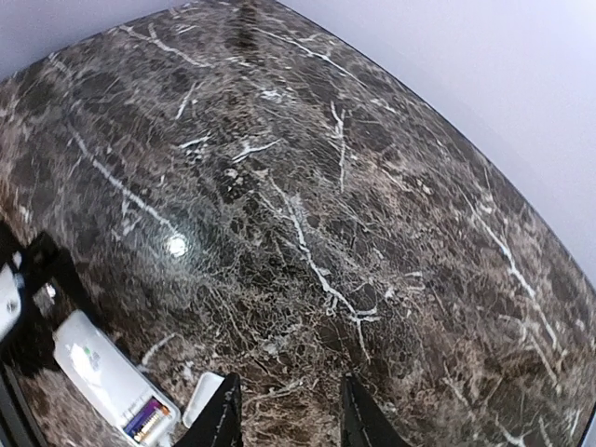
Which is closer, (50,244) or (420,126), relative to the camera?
(50,244)

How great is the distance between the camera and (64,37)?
0.466m

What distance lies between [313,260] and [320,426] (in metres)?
0.167

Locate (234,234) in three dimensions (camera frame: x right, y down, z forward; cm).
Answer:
(-5.8, 1.0, 33.1)

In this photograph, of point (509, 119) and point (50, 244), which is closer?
point (50, 244)

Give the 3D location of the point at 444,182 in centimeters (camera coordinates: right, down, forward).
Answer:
(22.2, -5.9, 41.7)

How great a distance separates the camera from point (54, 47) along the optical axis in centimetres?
46.2

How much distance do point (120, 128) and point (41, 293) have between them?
0.780ft

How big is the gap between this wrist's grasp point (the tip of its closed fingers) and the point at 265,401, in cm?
19.4

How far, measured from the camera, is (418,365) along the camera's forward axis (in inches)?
11.37

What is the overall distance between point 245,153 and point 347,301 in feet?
0.700

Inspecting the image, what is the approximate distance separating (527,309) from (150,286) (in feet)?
1.522

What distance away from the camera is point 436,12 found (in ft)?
1.376

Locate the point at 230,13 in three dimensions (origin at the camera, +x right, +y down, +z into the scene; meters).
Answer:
(-0.127, -0.454, 0.577)

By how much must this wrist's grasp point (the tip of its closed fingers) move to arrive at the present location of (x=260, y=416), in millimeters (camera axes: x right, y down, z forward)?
(-26, 119, 154)

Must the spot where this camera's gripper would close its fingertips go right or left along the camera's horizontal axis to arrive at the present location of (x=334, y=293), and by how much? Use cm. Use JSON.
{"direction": "right", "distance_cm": 4.6}

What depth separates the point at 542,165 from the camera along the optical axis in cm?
40.8

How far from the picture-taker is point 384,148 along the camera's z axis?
42.9cm

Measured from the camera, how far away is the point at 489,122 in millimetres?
454

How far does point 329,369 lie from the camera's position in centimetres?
27.7

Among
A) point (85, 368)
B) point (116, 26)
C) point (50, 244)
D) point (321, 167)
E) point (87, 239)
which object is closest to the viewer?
point (50, 244)

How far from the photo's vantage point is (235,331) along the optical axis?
282 mm

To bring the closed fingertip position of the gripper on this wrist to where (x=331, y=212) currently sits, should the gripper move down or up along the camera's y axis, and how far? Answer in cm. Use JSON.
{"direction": "up", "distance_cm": 6.5}

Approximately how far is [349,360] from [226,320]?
12.3 centimetres

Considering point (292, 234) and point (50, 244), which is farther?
point (292, 234)

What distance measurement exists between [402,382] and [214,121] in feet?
1.266

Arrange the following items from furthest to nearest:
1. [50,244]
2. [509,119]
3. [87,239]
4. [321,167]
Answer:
[509,119] > [321,167] > [87,239] > [50,244]
